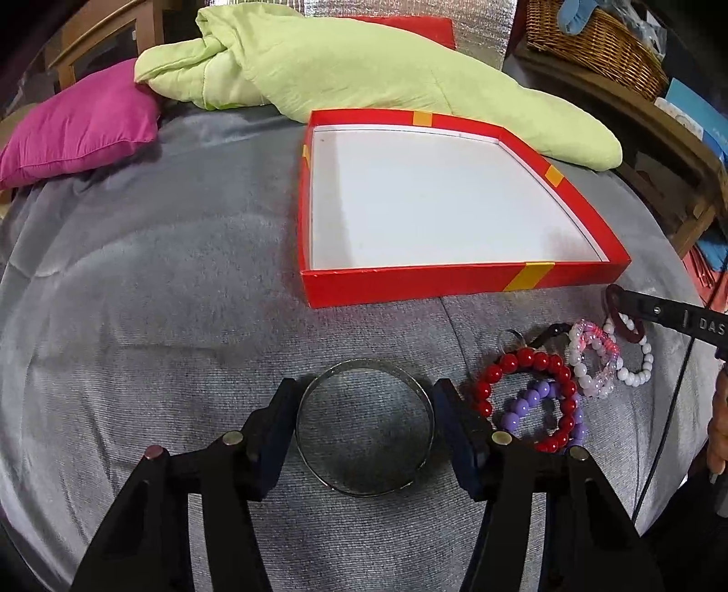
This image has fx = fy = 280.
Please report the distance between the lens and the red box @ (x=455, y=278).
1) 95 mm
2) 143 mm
2)

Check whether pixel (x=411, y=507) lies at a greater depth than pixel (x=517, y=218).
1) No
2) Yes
1)

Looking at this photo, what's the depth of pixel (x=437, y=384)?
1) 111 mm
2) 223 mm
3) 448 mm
1)

